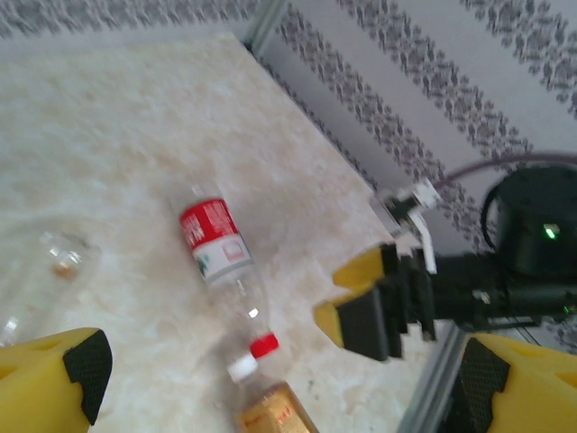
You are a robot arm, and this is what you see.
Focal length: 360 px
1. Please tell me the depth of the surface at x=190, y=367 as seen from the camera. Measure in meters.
approximately 0.381 meters
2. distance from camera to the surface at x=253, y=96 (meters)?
approximately 0.676 meters
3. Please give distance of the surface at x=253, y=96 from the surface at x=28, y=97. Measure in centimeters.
approximately 36.3 centimeters
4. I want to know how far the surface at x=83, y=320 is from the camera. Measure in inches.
approximately 13.9 inches
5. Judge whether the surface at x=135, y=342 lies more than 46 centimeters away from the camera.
no
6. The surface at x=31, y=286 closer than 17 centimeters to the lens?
no
